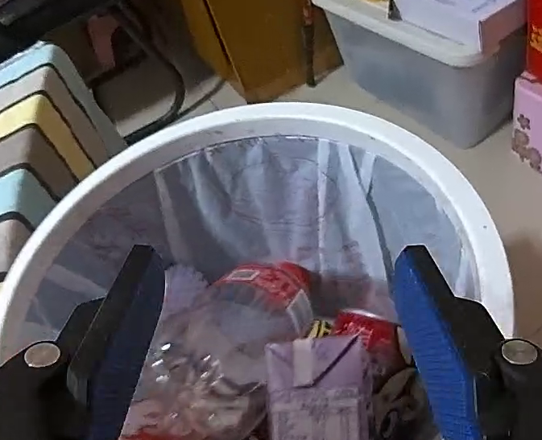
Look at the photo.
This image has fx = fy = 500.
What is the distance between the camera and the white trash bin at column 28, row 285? 24.2 centimeters
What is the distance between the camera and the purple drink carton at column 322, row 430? 16.7 centimeters
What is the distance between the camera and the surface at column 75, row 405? 7.4 centimeters
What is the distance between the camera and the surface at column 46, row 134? 37.0 centimeters
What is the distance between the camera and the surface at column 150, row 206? 29.3 centimeters
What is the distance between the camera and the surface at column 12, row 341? 22.2 centimeters
